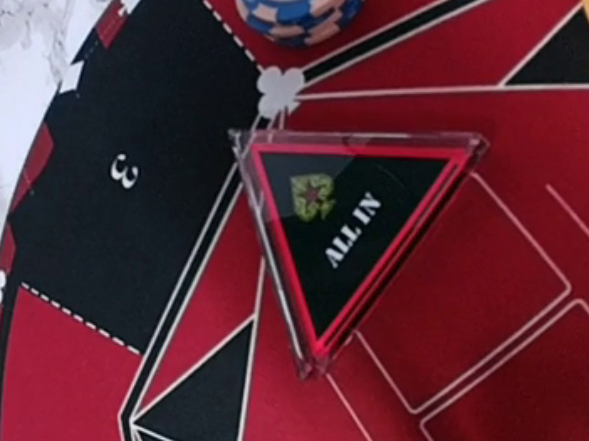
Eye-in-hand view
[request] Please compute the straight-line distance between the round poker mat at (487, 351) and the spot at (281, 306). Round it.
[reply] 5 centimeters
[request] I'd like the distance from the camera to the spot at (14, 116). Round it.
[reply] 24 centimeters
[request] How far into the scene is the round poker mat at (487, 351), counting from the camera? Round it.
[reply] 12 centimeters
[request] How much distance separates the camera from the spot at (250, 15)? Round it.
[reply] 16 centimeters
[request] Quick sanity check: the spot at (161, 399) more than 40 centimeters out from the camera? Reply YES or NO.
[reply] NO
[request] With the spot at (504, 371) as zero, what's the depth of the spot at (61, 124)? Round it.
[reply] 10 centimeters
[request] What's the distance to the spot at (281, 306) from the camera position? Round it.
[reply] 14 centimeters
